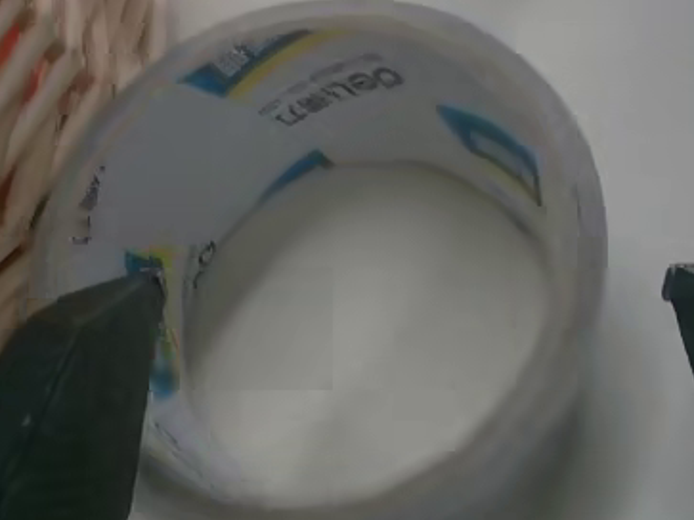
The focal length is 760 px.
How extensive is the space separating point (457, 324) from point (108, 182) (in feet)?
0.229

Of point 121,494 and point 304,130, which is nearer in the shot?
point 121,494

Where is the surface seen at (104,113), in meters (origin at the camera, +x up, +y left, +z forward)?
(0.026, 0.043, 0.132)

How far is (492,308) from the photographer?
0.473 feet

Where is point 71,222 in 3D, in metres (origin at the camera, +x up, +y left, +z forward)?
(0.006, 0.047, 0.129)

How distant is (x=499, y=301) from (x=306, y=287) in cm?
3.9

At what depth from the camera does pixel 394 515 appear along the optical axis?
0.102 meters

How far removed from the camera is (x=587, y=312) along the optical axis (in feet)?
0.354

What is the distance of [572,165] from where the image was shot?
11.5cm

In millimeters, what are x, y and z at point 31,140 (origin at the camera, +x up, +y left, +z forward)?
(21, 55, 130)

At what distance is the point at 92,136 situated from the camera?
131mm

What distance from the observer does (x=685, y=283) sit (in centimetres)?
9.7

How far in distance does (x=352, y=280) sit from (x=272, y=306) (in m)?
0.018

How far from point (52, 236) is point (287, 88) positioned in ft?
0.170

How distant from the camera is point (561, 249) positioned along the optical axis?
0.366 feet

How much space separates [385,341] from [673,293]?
0.061 m

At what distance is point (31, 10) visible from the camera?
0.410 ft

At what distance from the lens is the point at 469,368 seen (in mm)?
142

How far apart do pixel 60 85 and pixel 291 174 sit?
52 millimetres

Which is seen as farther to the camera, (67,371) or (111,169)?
(111,169)
